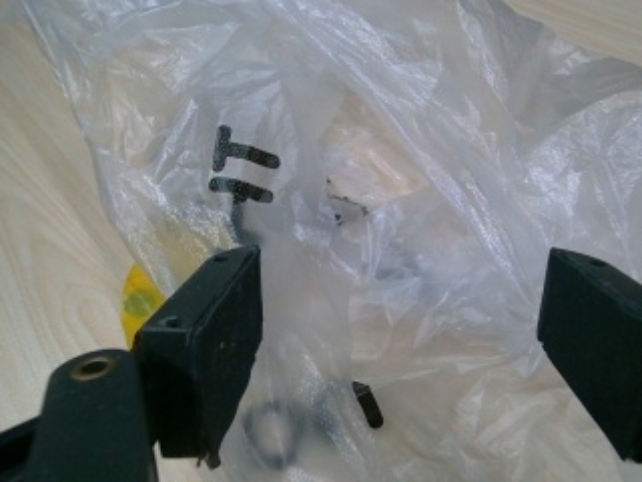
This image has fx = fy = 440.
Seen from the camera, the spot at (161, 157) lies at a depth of 18.2 cm.
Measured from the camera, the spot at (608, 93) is 18.9 cm away.
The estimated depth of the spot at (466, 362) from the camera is 16.3 cm.
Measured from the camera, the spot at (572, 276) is 8.3 cm away.
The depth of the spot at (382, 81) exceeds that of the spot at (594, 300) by 12.4 cm.
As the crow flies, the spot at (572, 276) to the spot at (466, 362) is 9.0 cm.
